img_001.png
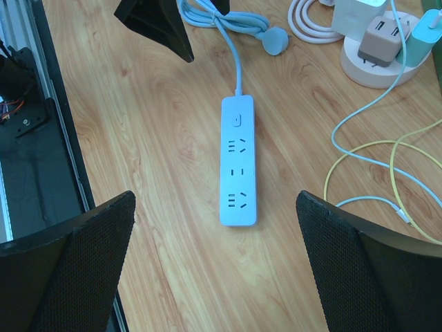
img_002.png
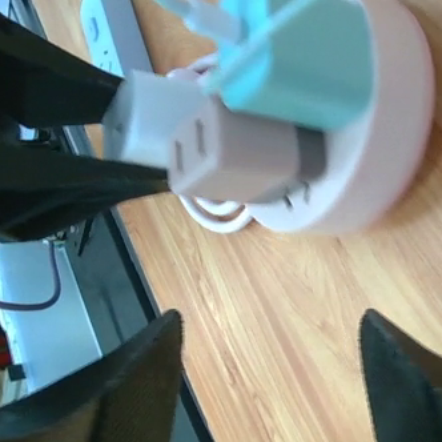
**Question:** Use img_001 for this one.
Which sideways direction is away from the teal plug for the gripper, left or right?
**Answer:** left

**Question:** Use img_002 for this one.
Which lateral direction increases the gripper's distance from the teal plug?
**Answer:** left

